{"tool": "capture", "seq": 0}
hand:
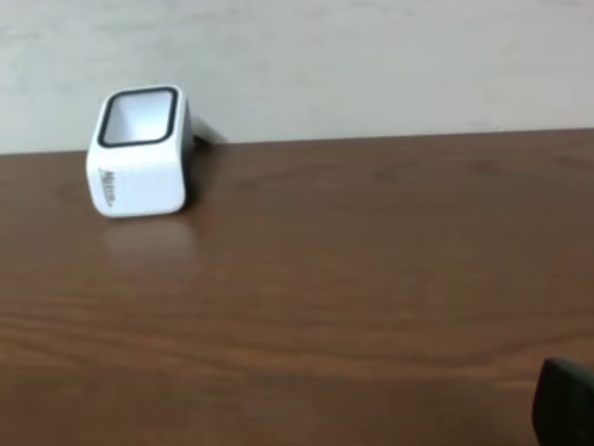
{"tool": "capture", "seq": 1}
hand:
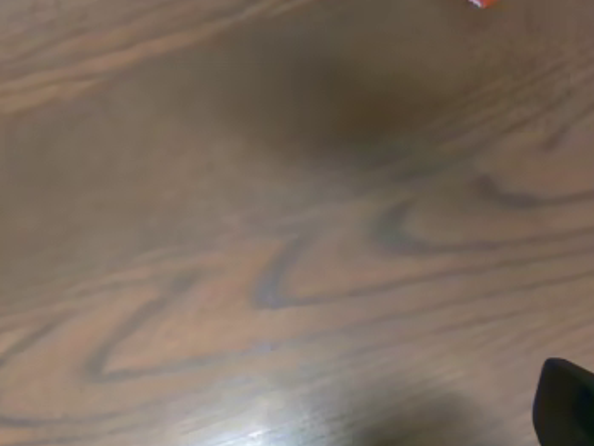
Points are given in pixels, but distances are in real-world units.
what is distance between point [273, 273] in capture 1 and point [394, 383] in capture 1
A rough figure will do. I get 0.11m.
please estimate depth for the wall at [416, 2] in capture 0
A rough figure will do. 0.54m.
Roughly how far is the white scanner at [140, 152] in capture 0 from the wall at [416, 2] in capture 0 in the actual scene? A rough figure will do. About 0.30m.
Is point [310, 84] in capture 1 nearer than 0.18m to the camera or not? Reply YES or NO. NO
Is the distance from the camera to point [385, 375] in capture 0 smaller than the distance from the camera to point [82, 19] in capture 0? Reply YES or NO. YES
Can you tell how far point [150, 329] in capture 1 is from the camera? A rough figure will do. Approximately 0.40m.
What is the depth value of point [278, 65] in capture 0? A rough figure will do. Approximately 0.58m.
